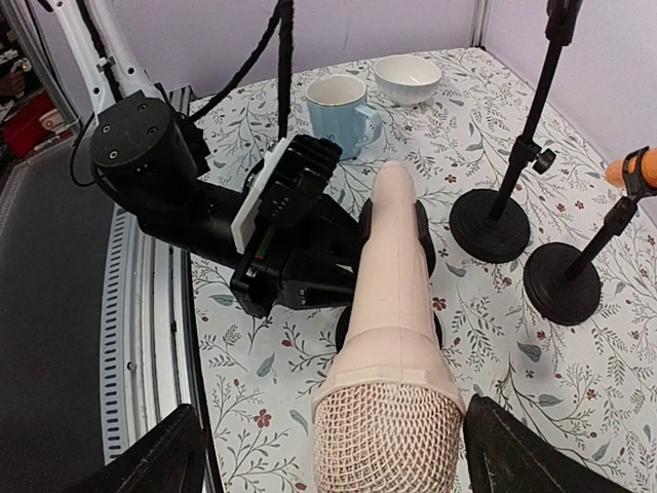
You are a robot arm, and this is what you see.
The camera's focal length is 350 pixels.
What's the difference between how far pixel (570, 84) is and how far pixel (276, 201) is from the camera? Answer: 0.360 meters
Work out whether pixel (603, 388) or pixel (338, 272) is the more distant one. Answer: pixel (603, 388)
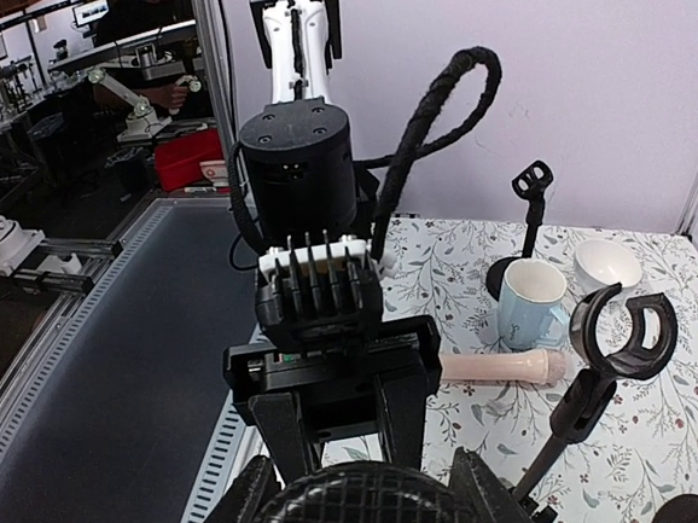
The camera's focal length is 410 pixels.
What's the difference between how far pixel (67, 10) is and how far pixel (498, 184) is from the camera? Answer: 1.988 meters
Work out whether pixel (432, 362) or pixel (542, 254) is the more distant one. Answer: pixel (542, 254)
